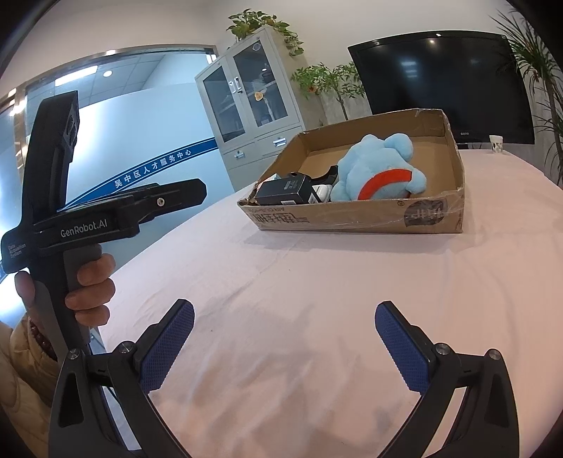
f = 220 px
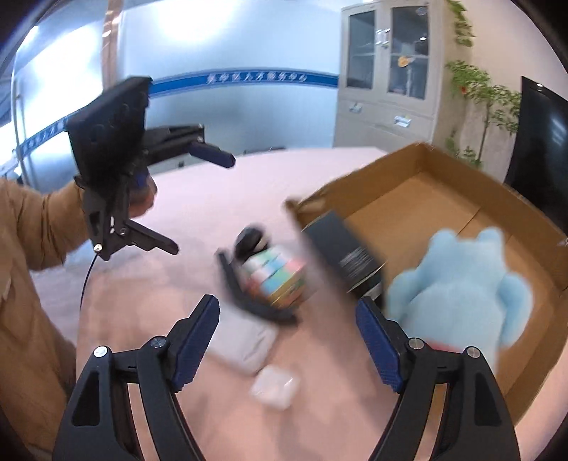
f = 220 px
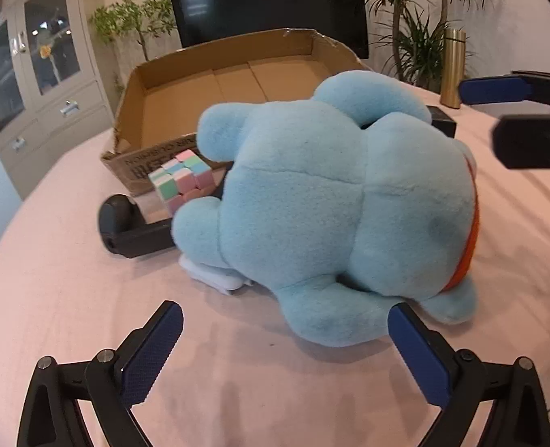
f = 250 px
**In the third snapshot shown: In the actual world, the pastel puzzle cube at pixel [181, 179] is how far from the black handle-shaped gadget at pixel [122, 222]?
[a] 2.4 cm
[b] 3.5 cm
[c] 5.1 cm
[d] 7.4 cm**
d

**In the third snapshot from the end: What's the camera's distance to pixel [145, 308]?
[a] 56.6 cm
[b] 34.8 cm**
b

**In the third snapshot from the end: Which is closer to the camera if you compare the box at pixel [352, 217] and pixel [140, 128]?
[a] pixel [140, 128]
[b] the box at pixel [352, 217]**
b

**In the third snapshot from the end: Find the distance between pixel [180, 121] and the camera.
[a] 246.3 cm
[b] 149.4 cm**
b

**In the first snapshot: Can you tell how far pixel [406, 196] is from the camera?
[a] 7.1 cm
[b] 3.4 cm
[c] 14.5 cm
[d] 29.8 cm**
d

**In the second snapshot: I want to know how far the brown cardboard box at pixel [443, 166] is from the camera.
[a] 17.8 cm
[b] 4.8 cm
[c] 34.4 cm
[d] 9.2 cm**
c

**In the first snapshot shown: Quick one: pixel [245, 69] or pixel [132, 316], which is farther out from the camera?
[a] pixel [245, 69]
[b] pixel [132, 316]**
a

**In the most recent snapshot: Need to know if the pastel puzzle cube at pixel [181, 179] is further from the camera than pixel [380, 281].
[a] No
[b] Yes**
b

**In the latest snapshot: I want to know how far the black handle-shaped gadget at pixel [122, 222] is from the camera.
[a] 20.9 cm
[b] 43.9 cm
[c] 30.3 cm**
a

